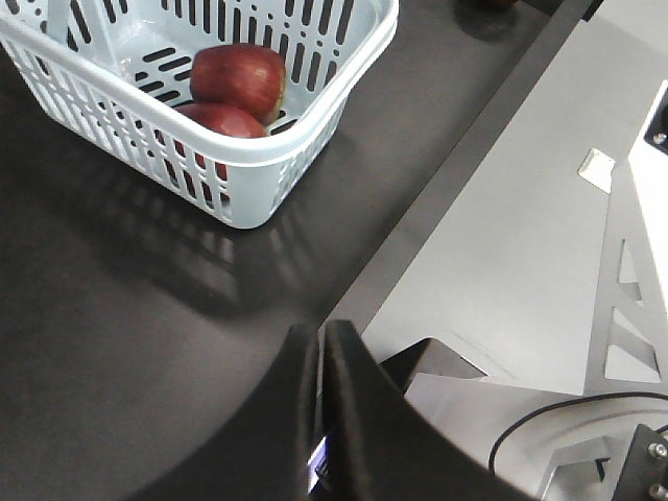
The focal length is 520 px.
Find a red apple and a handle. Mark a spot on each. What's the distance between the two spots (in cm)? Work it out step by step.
Red apple: at (242, 75), depth ≈ 41.8 cm
Handle: at (58, 23), depth ≈ 31.6 cm
Gap across the image ≈ 9.5 cm
Depth gap = 41.8 - 31.6 = 10.2 cm
Distance = √(gap across the image² + depth gap²) = √(9.5² + 10.2²) = 13.9 cm
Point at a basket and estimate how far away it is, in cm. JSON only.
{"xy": [98, 78], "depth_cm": 29.5}
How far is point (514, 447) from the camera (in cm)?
48.4
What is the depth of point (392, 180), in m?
0.468
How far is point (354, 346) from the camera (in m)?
0.103
